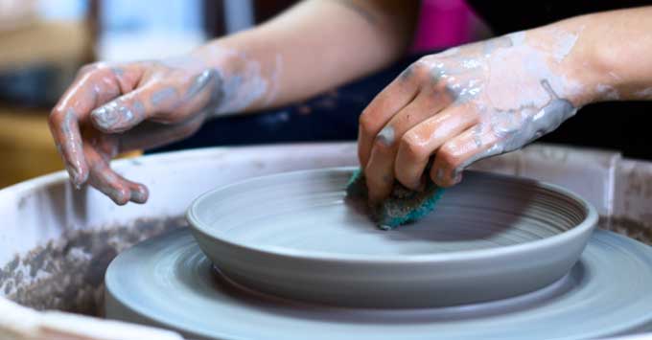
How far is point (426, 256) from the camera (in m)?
0.91
